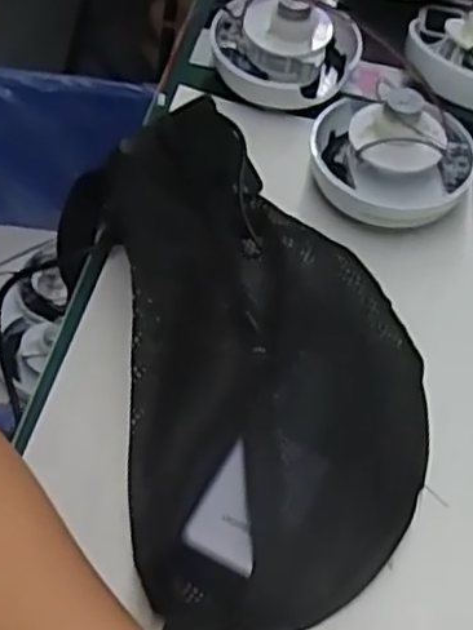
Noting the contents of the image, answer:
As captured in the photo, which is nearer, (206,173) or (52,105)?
(206,173)

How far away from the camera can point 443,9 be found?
26.83 inches

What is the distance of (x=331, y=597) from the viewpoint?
0.40 meters

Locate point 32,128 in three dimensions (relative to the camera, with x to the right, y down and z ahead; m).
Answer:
(-0.205, -0.186, 0.853)

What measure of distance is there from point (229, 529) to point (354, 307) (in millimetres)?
152

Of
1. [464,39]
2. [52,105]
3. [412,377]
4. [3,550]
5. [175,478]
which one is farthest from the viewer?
[52,105]

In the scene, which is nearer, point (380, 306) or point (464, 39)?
point (380, 306)

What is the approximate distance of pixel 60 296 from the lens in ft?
3.00

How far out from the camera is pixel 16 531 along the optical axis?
0.34m

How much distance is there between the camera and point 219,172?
0.51 meters

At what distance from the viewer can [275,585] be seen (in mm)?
393

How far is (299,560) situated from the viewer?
39.7 centimetres

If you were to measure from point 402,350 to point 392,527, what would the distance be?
99 mm

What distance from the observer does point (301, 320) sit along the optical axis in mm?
447

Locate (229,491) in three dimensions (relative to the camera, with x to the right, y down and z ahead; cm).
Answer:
(-0.3, 8.2, 38.3)

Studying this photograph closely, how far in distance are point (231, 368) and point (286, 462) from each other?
6.6 centimetres

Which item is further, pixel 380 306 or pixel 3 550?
pixel 380 306

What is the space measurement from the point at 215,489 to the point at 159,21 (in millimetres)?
1143

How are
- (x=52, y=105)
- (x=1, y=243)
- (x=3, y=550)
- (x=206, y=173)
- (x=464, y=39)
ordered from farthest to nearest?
(x=1, y=243) → (x=52, y=105) → (x=464, y=39) → (x=206, y=173) → (x=3, y=550)

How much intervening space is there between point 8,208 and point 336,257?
0.59m

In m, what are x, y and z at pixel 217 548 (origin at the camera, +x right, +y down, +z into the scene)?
(-0.008, 0.105, 0.370)

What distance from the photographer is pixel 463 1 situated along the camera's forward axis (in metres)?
0.67

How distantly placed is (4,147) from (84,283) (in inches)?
16.50
